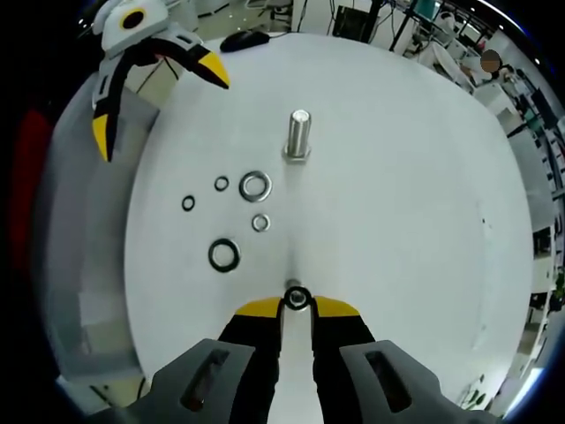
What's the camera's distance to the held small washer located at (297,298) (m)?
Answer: 0.125 m.
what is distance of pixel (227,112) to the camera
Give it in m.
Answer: 0.228 m.
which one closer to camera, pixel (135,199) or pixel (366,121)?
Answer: Pixel (135,199).
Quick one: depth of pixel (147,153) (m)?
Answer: 0.212 m.
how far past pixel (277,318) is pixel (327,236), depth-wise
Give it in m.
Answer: 0.113 m.
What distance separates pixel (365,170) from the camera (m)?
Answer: 0.213 m.
